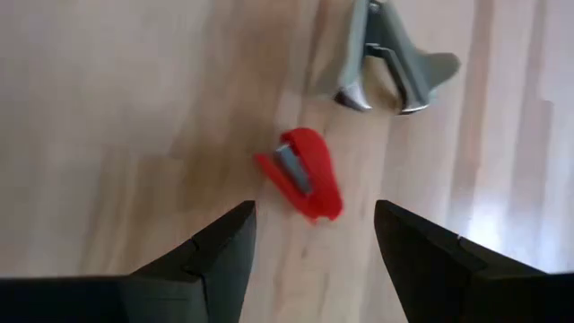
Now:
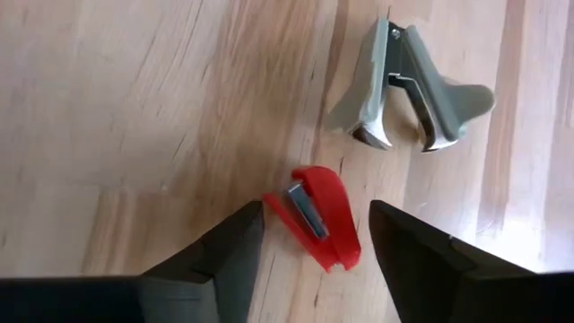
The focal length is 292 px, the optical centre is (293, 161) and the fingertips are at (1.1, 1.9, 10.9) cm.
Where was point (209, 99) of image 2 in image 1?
[203, 69]
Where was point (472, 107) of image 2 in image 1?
[439, 74]
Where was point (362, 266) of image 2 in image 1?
[346, 217]
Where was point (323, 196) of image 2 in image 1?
[309, 156]
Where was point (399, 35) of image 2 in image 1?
[378, 9]
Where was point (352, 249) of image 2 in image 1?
[335, 203]
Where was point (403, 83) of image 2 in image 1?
[381, 53]
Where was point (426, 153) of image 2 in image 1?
[402, 116]
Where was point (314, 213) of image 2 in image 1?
[300, 171]
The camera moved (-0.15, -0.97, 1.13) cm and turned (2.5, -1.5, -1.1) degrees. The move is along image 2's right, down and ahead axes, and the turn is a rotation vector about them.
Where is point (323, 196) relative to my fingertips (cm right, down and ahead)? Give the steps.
In image 1: (309, 156)
Lens distortion: small
With the camera's turn undone = (309, 156) rotated by (-2.5, 1.5, 1.1) degrees = (317, 169)
Disparity in y = 169 - 196 = -27 px
Pixels from centre = 169 - 161 = 8 px
Depth = (focal length · move down - pixels from centre · move ahead) / disparity = (292 · (-0.97) - 8 · 1.13) / (-27) = (-283.24 - 9.04) / (-27) = -292.28 / (-27) = 10.8 cm
Right of the camera = (x - centre x) · depth / focal length = (323 - 293) · 10.8 / 292 = 1.1 cm
Down from the camera = (y - centre y) · depth / focal length = (196 - 161) · 10.8 / 292 = 1.3 cm
From the fingertips = (right, down, depth) - fingertips = (1.1, 1.3, 10.8) - (1.1, 1.9, 10.9) = (0.0, -0.6, -0.1) cm
Would closing now pinch that exact spot? yes
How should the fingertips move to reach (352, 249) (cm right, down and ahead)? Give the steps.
In image 1: (335, 203)
Lens distortion: small
With the camera's turn undone = (335, 203) rotated by (-2.5, 1.5, 1.1) degrees = (342, 217)
Disparity in y = 217 - 249 = -32 px
Pixels from centre = 217 - 161 = 56 px
Depth = (focal length · move down - pixels from centre · move ahead) / disparity = (292 · (-0.97) - 56 · 1.13) / (-32) = (-283.24 - 63.28) / (-32) = -346.52 / (-32) = 10.8 cm
Right of the camera = (x - centre x) · depth / focal length = (352 - 293) · 10.8 / 292 = 2.2 cm
Down from the camera = (y - centre y) · depth / focal length = (249 - 161) · 10.8 / 292 = 3.3 cm
From the fingertips = (right, down, depth) - fingertips = (2.2, 3.3, 10.8) - (1.1, 1.9, 10.9) = (1.1, 1.4, -0.1) cm
Would closing now pinch that exact spot? maybe
